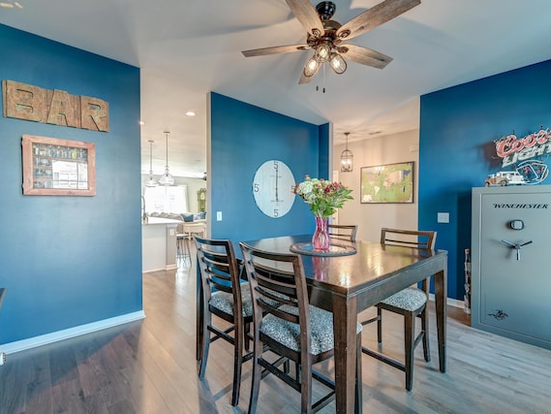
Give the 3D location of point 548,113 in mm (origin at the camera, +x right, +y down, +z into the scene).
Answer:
(2652, -905, 2675)

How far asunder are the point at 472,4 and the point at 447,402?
8.64ft

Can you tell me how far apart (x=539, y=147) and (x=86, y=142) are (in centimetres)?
430

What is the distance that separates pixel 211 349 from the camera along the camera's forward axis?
2.27m

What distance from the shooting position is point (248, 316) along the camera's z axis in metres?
1.68

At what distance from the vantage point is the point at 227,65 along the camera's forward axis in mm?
2714

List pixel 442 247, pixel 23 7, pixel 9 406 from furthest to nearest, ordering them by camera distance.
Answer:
pixel 442 247
pixel 23 7
pixel 9 406

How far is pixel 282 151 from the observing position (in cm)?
428

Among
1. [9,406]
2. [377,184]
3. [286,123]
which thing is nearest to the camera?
[9,406]

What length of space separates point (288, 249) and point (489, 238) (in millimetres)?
2061

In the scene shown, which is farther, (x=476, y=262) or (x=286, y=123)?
(x=286, y=123)

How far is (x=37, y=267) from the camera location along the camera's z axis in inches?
88.9

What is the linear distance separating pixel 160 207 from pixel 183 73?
35.0ft

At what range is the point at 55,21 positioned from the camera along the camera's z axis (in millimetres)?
2059

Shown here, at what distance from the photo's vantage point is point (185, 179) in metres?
13.1

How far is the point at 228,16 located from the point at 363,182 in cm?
437

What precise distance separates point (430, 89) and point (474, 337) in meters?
2.75

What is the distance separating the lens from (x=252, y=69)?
280cm

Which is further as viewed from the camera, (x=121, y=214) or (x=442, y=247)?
(x=442, y=247)

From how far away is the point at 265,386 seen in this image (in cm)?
180

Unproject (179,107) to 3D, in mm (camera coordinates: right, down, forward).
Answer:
(-1392, -1443, 3857)

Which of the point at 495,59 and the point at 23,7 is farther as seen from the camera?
the point at 495,59

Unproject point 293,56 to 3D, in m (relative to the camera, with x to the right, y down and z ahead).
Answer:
(0.17, -1.43, 2.56)
